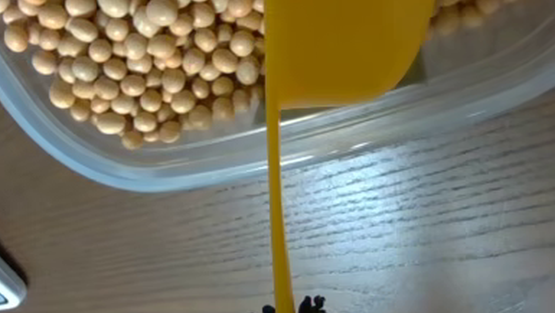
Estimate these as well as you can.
1. What is the distance between the camera and the surface at (x=165, y=270)? No need to be exact.
26 cm
2. need distance the surface at (x=232, y=261) to the surface at (x=258, y=218)
No need to be exact.
4 cm
3. Is the surface at (x=97, y=101) nearer to the point the photo was taken from than the surface at (x=309, y=276)?
Yes
4. What distance separates the surface at (x=258, y=218) from the camera? No need to be exact.
23 cm
5. the depth at the surface at (x=528, y=165)? No need to be exact.
19 cm
6. I want to know how far the surface at (x=232, y=261) is from the camera. No need to be exact.
25 cm
7. Give me the depth of the surface at (x=167, y=75). No need to be exact.
13 cm
